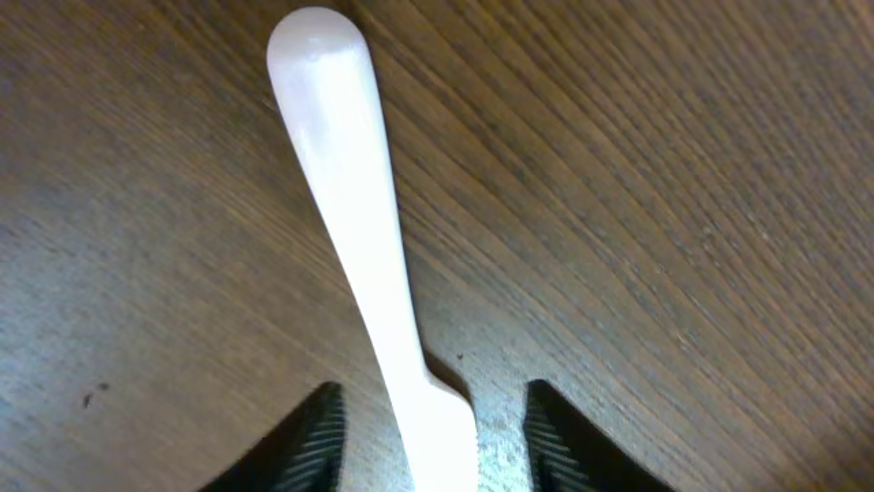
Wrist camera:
**Question:** What is the depth gap between the gripper fingertips and the white plastic utensil, along the approach direction only? Tell me briefly.
**Answer:** The white plastic utensil: 3.4 cm.

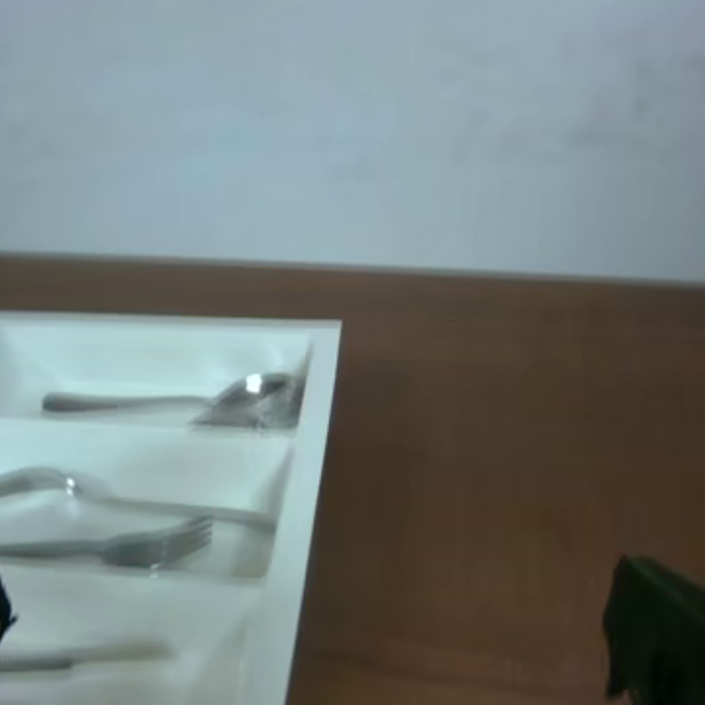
**Question:** What is the depth gap between the gripper fingertips and the utensil seen at column 38, row 478, along the approach direction only? Tell me briefly.
**Answer:** The utensil seen at column 38, row 478: 27.0 cm.

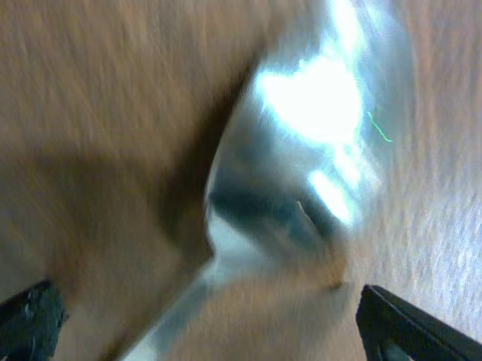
**Question:** What is the depth gap between the gripper fingertips and the utensil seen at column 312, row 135, along the approach direction only? Tell me briefly.
**Answer:** The utensil: 0.8 cm.

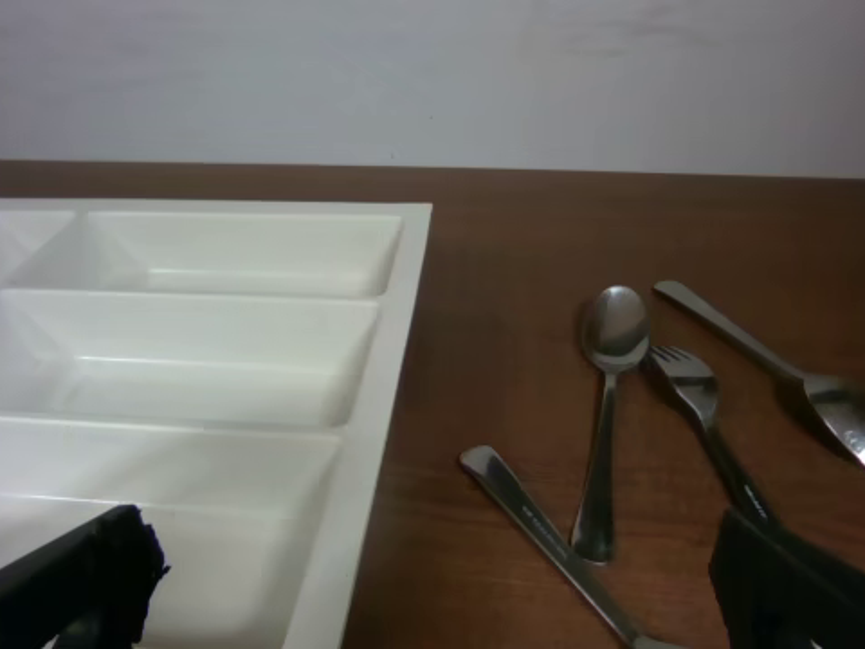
**Question:** What is the depth gap between the gripper fingertips and the utensil seen at column 683, row 375, along the approach direction only? Tell me briefly.
**Answer:** The utensil seen at column 683, row 375: 24.3 cm.

